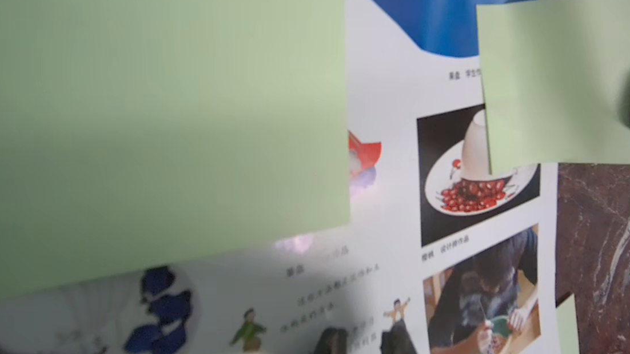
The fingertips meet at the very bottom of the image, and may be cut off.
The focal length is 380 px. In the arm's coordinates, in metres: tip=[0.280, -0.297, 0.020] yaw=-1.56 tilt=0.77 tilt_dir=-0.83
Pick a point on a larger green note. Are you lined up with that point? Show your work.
Larger green note: at (80, 109)
Spot straight below the gripper: (352, 332)
Gap right in the picture ~ -0.056 m
Gap up in the picture ~ 0.053 m
Picture right, in the arm's axes = (cos(yaw), sin(yaw)) = (cos(-1.56), sin(-1.56)) = (0.011, -1.000)
Picture up, in the arm's axes = (-sin(yaw), cos(yaw)) = (1.000, 0.011)
Move = gap right * picture right + gap up * picture up = -0.056 * (0.011, -1.000) + 0.053 * (1.000, 0.011) = (0.052, 0.057) m
New position = tip + move = (0.280, -0.297) + (0.052, 0.057) = (0.332, -0.240) m
Length of the move = sqrt(0.052**2 + 0.057**2) = 0.077 m
Lined up (within 0.02 m)? 0.077 >= 0.02, so no
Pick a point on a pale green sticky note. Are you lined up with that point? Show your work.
Pale green sticky note: at (569, 79)
Spot straight below the gripper: (352, 332)
Gap right in the picture ~ 0.069 m
Gap up in the picture ~ 0.063 m
Picture right, in the arm's axes = (cos(yaw), sin(yaw)) = (cos(-1.56), sin(-1.56)) = (0.011, -1.000)
Picture up, in the arm's axes = (-sin(yaw), cos(yaw)) = (1.000, 0.011)
Move = gap right * picture right + gap up * picture up = 0.069 * (0.011, -1.000) + 0.063 * (1.000, 0.011) = (0.064, -0.068) m
New position = tip + move = (0.280, -0.297) + (0.064, -0.068) = (0.344, -0.365) m
Length of the move = sqrt(0.064**2 + (-0.068)**2) = 0.093 m
Lined up (within 0.02 m)? 0.093 >= 0.02, so no
